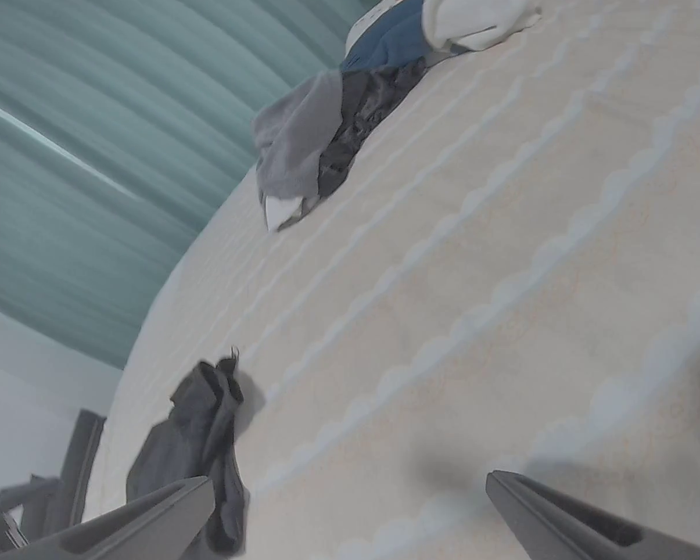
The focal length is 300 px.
In this photo, of the surface at 362,262 and the surface at 230,298, the one closer to the camera is the surface at 362,262.
The surface at 406,153 has a depth from the camera of 31.4 cm.
A straight line from the surface at 127,200 to the surface at 406,153 would be 184.4 cm long.
The depth at the surface at 127,200 is 151.6 cm.
In the comparison between the surface at 386,528 and the surface at 355,118, the closer to the camera is the surface at 386,528.
